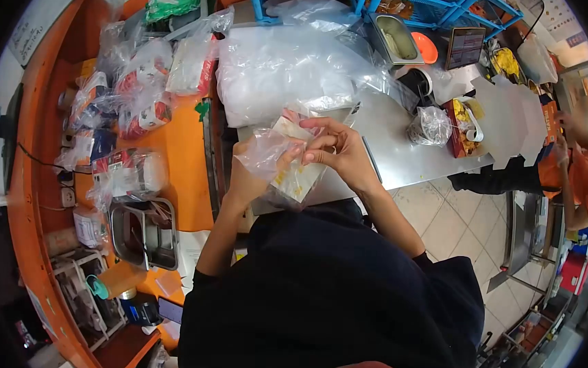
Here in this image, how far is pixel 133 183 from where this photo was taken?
412 millimetres

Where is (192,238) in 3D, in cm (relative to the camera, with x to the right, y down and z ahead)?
(-28.6, 15.3, 53.1)

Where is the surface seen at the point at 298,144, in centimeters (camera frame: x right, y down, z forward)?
(0.6, -5.8, 30.4)

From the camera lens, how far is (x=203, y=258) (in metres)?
0.349

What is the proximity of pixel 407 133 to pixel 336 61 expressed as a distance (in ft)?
0.879

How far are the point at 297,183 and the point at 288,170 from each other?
1.03 inches

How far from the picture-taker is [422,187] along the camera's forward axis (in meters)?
1.348

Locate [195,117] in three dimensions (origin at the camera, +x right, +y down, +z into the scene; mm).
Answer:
(-271, -181, 513)

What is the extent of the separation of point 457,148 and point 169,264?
96.8 cm

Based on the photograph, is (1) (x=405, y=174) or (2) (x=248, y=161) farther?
(1) (x=405, y=174)

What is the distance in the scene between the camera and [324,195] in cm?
51.2

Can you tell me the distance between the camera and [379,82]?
48.5 centimetres

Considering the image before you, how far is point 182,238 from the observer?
1.743 ft

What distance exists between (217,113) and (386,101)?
1.605 feet

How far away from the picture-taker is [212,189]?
523 mm

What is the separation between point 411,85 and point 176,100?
645 mm

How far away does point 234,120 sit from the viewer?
1.594 feet

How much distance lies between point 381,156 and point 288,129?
0.311 meters

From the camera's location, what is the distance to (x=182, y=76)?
0.438 metres
